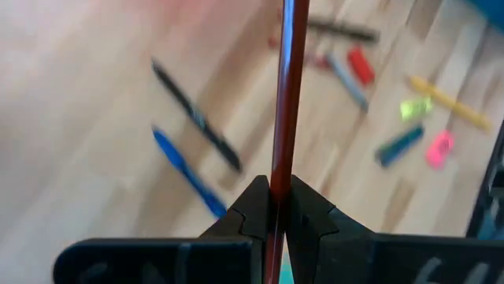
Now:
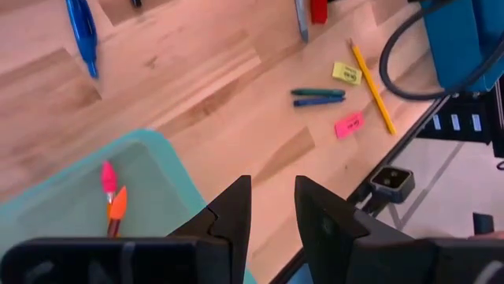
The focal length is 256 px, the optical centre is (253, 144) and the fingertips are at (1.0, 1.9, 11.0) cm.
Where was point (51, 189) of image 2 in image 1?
out of view
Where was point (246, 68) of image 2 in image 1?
[332, 160]
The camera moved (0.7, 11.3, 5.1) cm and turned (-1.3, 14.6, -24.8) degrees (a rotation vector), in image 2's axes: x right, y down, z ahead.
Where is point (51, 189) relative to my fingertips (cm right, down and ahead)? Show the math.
Same point in image 1: out of view, so can't triangulate
Depth by eye ≈ 19.2 cm
Right of the camera ≈ -15.4 cm
Down from the camera ≈ 3.4 cm
Offset = (right, down, depth) − fingertips = (-15.4, 3.4, 19.2) − (1.0, 1.9, 11.0) = (-16.4, 1.5, 8.2) cm
Would closing now pinch that exact spot? no
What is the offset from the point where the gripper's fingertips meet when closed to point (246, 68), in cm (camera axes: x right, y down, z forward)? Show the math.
Same point in image 1: (332, 160)
Lens distortion: small
With the camera's turn undone = (332, 160) rotated by (1.3, -14.6, 24.8) degrees = (254, 171)
Shift in y = 171 − 68 = 103 px
Pixels from centre = 171 − 144 = 27 px
Depth = (focal length × move down − pixels from centre × move ahead) ÷ shift = (256 × 11.3 − 27 × 5.1) ÷ 103 = (2892.8 − 137.7) ÷ 103 = 2755.1 ÷ 103 = 26.7 cm
Right of the camera = (x − centre x) × depth ÷ focal length = (246 − 253) × 26.7 ÷ 256 = -0.7 cm
Down from the camera = (y − centre y) × depth ÷ focal length = (68 − 144) × 26.7 ÷ 256 = -7.9 cm
Offset = (right, down, depth) − fingertips = (-0.7, -7.9, 26.7) − (1.0, 1.9, 11.0) = (-1.7, -9.8, 15.7) cm
Would closing now pinch that exact spot? no
